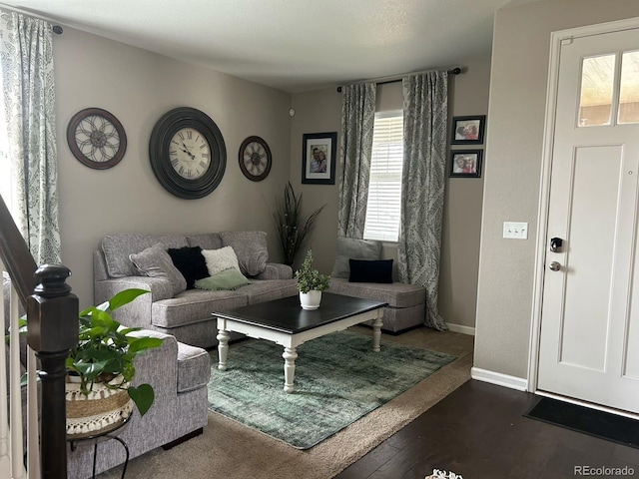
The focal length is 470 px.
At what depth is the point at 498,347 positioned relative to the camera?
3.41 metres

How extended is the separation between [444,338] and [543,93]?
2.43 meters

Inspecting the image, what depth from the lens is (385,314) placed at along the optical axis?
462cm

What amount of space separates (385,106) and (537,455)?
3898 millimetres

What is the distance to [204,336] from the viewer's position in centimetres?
391

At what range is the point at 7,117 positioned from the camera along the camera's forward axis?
3.58m

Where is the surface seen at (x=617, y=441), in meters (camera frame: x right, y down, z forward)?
(1.66, 1.12, 2.60)

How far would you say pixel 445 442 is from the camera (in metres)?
2.55

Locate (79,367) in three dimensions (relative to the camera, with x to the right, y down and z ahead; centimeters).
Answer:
(-76, 40, 148)

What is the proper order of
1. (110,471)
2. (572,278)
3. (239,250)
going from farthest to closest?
(239,250) → (572,278) → (110,471)

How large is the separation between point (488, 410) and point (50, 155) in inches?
148

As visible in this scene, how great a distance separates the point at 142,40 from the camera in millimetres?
4195

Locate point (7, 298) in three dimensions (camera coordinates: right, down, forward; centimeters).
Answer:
(-153, 29, 229)

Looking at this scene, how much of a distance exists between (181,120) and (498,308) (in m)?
3.49

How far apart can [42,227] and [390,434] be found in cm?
304

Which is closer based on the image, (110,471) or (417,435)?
(110,471)

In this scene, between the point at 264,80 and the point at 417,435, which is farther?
the point at 264,80

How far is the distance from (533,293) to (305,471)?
6.53 ft

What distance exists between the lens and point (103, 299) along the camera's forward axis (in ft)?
13.4

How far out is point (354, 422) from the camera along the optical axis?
2752mm

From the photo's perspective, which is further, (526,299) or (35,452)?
(526,299)

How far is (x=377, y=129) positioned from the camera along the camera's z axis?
17.6ft

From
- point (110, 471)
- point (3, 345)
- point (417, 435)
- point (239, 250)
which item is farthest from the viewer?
point (239, 250)
